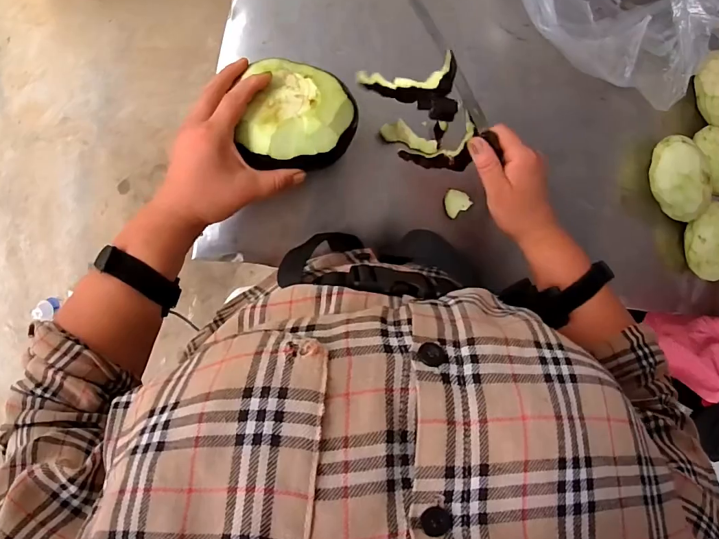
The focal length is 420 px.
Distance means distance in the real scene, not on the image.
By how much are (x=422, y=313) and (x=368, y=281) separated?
8.3cm

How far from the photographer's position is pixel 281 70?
0.34 metres

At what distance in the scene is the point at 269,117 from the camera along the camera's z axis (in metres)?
0.32

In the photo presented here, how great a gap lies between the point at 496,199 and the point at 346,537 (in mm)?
298

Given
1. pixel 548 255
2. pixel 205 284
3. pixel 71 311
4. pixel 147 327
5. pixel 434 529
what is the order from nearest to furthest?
pixel 434 529
pixel 71 311
pixel 147 327
pixel 548 255
pixel 205 284

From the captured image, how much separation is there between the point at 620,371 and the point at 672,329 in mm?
755

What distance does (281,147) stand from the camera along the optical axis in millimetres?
325

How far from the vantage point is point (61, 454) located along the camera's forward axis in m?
0.19

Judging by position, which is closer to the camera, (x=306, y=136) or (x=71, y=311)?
(x=71, y=311)

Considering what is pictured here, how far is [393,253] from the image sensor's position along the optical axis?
1.448 ft

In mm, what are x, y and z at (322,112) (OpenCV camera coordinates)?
(-30, -130, 329)

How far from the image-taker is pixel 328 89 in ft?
1.09

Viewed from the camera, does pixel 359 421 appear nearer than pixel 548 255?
Yes

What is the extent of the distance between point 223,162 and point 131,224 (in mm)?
88

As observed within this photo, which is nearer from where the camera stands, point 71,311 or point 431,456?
point 431,456

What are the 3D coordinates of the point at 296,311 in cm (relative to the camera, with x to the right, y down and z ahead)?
(-4.0, 2.7, 26.6)

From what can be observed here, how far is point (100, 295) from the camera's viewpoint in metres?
0.26

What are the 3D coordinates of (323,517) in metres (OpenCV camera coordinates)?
(-0.012, 0.091, 0.134)

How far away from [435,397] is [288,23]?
0.40m

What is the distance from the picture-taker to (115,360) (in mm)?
270

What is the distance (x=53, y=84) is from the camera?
1.07 m

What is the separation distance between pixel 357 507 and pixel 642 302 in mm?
606

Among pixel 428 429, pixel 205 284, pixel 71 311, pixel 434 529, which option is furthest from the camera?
pixel 205 284
